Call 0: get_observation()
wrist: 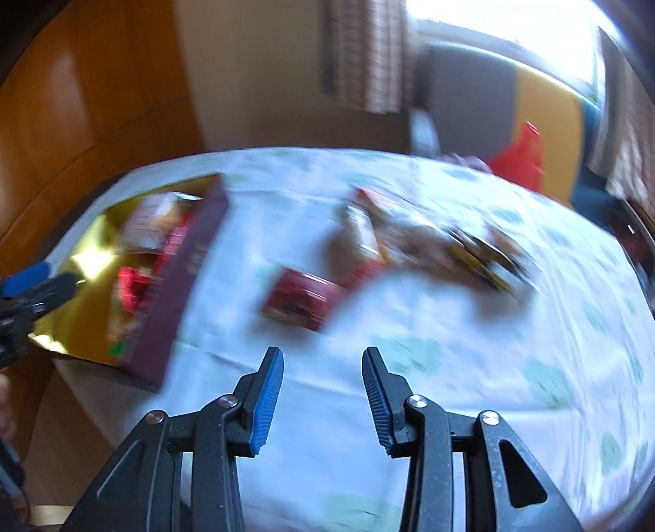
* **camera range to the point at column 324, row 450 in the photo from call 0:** 0.140 m.
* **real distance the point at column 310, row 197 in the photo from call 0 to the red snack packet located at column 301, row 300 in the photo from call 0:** 0.189 m.
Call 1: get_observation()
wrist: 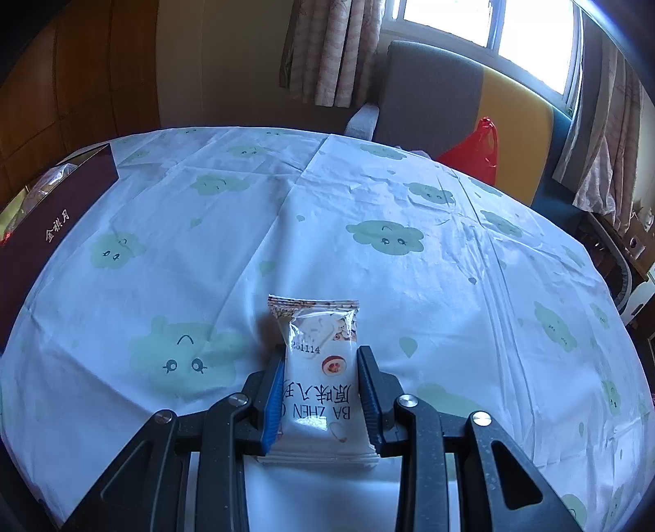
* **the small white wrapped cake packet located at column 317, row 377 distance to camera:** 0.103 m.
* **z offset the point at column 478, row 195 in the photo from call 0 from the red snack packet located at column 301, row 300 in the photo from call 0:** 0.131 m.
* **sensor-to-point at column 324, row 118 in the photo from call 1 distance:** 1.056 m.
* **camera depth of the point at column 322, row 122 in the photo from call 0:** 1.169 m.
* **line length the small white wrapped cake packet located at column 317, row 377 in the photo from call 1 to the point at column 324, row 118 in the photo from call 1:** 1.293 m.
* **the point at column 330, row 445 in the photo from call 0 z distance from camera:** 0.142 m.
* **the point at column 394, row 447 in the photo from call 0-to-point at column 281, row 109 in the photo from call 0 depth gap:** 1.102 m.
